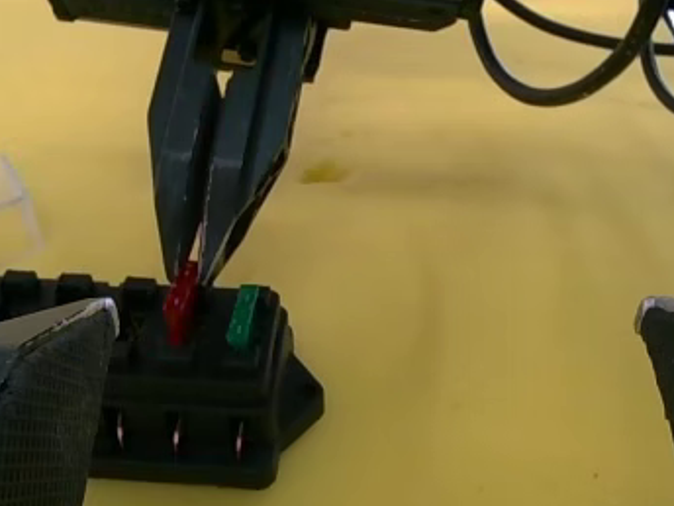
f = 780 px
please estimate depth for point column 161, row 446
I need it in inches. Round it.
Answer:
I'd estimate 7 in.
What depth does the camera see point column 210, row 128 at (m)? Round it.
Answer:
Roughly 0.19 m from the viewpoint.
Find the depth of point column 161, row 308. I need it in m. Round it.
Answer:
Point column 161, row 308 sits about 0.18 m away.
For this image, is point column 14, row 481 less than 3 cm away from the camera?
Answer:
No.
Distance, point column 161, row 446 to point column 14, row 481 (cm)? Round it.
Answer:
Best guess: 11 cm.
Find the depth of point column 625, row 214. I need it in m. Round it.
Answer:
Roughly 0.28 m.
